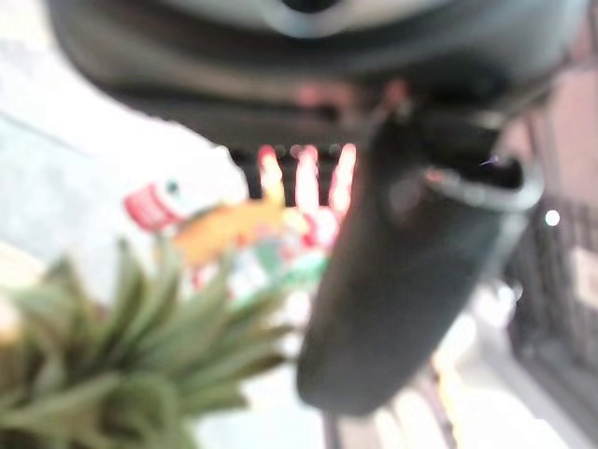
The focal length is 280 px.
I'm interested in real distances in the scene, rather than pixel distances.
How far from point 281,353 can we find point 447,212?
84 millimetres

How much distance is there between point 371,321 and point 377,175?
0.038m

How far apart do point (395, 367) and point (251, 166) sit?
0.086 m

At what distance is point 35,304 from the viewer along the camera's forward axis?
0.083 metres

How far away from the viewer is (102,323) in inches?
3.63

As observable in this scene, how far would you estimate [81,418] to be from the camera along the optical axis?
0.083 meters

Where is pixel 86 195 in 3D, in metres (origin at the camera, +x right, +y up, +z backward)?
(-0.223, 0.040, -0.279)

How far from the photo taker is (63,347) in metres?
0.087

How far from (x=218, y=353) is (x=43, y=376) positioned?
5.0cm

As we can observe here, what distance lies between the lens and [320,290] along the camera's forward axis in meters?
0.082

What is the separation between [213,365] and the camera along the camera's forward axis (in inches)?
4.03

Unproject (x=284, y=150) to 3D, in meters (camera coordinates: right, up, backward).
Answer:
(-0.008, 0.024, -0.078)

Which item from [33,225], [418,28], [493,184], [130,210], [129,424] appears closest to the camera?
[418,28]

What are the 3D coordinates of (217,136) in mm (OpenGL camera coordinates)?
(-23, 24, -67)

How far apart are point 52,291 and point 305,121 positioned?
0.308ft

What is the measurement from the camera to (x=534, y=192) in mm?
61

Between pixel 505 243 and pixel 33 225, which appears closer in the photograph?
pixel 505 243

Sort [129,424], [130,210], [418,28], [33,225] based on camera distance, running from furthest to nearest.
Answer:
[130,210] → [33,225] → [129,424] → [418,28]

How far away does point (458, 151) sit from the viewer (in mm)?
62

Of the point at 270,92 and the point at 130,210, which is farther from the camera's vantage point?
the point at 130,210

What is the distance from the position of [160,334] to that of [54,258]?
0.202 m

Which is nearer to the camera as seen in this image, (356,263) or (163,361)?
(356,263)

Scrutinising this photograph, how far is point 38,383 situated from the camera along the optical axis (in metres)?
0.082
